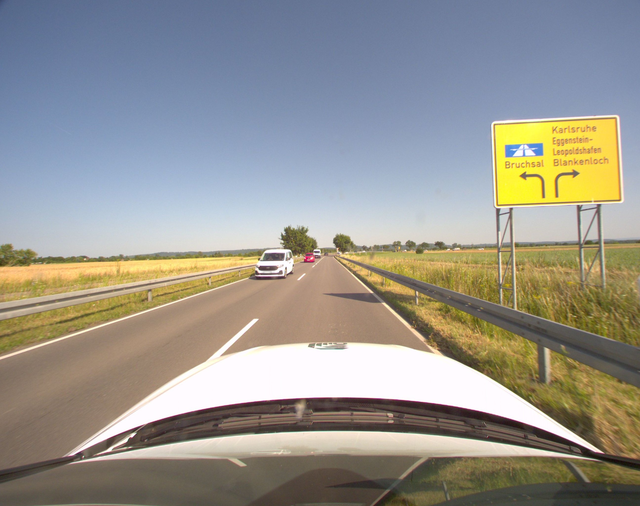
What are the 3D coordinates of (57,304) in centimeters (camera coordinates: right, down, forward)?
(-570, 110, 511)

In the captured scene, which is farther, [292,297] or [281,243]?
[281,243]

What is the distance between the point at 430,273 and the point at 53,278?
18.7m

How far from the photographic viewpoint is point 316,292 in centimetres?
914

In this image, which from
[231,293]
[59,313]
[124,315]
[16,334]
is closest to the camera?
[16,334]

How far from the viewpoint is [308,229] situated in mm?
71621

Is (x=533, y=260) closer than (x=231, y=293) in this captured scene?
No

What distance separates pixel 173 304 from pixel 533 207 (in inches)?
396

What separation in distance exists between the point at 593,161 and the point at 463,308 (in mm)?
4211

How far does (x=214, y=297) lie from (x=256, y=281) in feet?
14.9

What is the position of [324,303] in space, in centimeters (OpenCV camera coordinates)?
(0, 154, 721)

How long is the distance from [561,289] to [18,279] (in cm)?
1983

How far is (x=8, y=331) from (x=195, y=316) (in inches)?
138

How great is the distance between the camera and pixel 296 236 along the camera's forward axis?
68.0 m

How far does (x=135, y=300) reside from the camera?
758 centimetres

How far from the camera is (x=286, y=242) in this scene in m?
70.9

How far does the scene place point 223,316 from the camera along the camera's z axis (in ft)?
19.4

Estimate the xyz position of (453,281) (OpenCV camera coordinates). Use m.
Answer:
(4.88, 1.11, 9.03)

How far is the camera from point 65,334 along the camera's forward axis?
4846mm

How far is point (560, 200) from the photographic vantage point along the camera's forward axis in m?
4.91

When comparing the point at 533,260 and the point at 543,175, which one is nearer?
the point at 543,175

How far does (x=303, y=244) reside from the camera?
224 feet

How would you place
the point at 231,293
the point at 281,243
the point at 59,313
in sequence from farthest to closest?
1. the point at 281,243
2. the point at 231,293
3. the point at 59,313
